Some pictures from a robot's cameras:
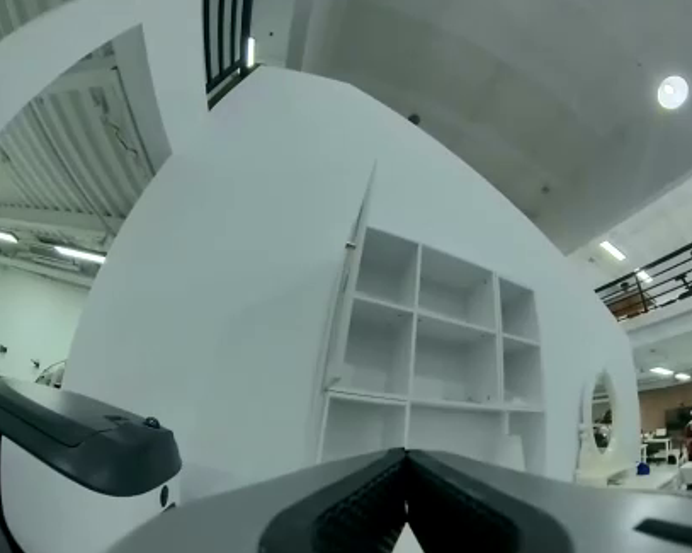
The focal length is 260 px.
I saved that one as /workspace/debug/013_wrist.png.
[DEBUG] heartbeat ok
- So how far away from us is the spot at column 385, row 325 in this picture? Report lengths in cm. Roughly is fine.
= 106
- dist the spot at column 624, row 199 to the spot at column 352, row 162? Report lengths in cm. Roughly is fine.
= 641
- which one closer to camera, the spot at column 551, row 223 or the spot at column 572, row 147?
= spot at column 572, row 147
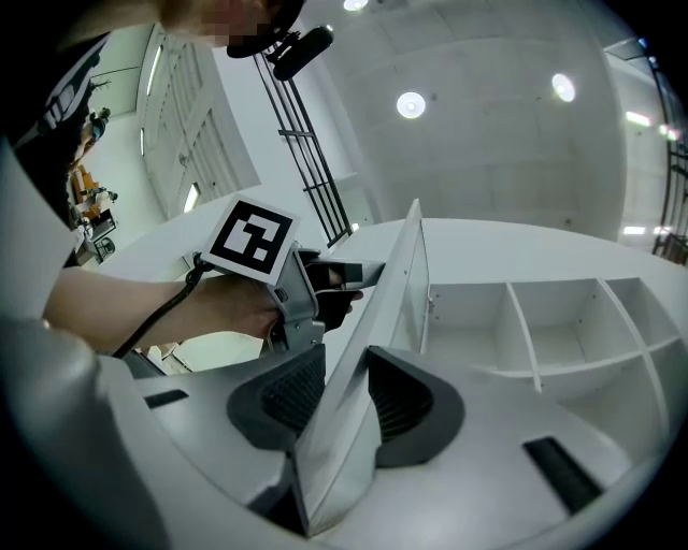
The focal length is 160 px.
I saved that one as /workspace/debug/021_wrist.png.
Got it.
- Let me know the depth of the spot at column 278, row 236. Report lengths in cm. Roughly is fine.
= 12
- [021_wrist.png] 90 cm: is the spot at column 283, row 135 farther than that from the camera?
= Yep
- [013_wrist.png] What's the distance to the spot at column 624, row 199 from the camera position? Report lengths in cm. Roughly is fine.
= 365
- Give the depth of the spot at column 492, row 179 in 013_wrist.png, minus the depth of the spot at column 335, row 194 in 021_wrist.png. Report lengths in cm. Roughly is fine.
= 262
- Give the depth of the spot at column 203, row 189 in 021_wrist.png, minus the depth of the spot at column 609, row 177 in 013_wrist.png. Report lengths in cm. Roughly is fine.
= -177
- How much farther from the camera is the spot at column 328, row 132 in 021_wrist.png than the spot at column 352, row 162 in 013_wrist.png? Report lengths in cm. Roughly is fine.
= 100
